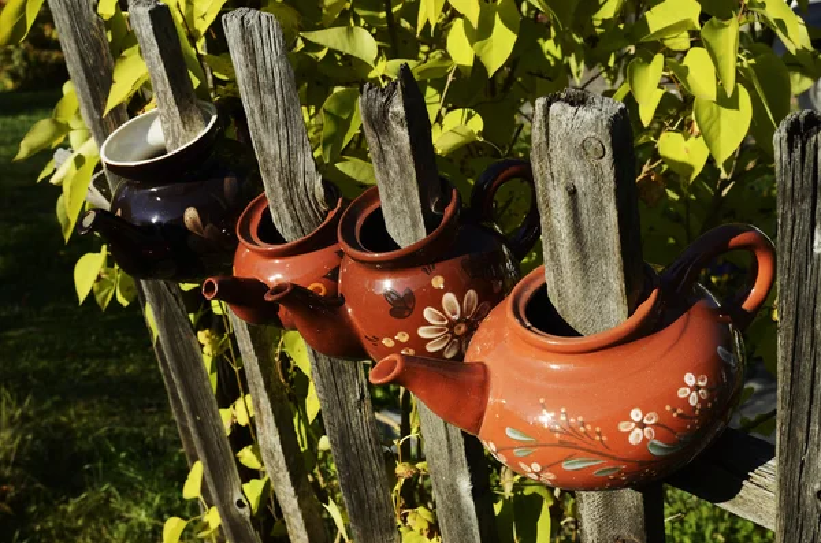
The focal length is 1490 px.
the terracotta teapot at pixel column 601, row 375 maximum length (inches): 9.9
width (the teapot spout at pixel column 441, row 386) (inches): 1.3
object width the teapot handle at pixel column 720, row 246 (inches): 2.6
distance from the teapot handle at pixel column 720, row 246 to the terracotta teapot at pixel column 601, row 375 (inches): 4.5
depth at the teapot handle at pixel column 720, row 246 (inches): 37.0
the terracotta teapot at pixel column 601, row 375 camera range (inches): 36.1
